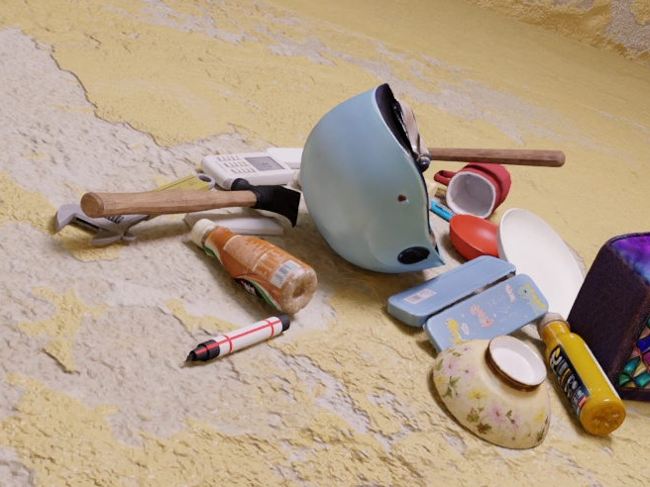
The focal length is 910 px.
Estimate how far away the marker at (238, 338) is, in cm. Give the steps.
Edge pixels: (186, 359), (290, 320)
Physical size across the view: about 11.3 cm
Size in the image = sqrt((290 - 186)^2 + (359 - 320)^2) = 111 px
Depth = focal length * physical size / size in the image = 910 * 11.3 / 111 = 92.6 cm
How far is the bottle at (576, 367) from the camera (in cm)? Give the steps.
Edge pixels: (542, 317), (613, 432)
Physical size across the view: about 16.5 cm
Size in the image = sqrt((613 - 542)^2 + (432 - 317)^2) = 135 px
Depth = focal length * physical size / size in the image = 910 * 16.5 / 135 = 111.2 cm
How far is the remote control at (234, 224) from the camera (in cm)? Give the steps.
Edge pixels: (186, 224), (281, 224)
Physical size across the view: about 12.0 cm
Size in the image = 281 - 186 = 95 px
Depth = focal length * physical size / size in the image = 910 * 12.0 / 95 = 114.9 cm
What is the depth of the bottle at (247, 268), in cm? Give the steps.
Edge pixels: (191, 226), (311, 298)
Physical size across the view: about 15.8 cm
Size in the image = sqrt((311 - 191)^2 + (298 - 226)^2) = 140 px
Depth = focal length * physical size / size in the image = 910 * 15.8 / 140 = 102.7 cm
